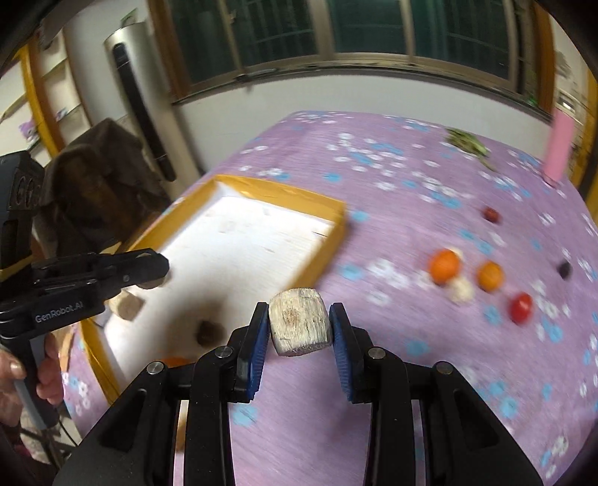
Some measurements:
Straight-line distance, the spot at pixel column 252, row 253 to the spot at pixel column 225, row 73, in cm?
Estimated: 167.3 cm.
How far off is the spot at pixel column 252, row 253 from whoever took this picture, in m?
Its depth is about 0.264 m.
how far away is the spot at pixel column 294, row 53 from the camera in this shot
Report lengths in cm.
The depth is 105.8 cm.
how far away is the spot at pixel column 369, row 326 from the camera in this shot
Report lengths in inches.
I'd estimate 7.2 in.
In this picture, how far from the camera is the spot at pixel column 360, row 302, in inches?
I'd say 7.9 in.
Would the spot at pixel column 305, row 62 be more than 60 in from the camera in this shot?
No
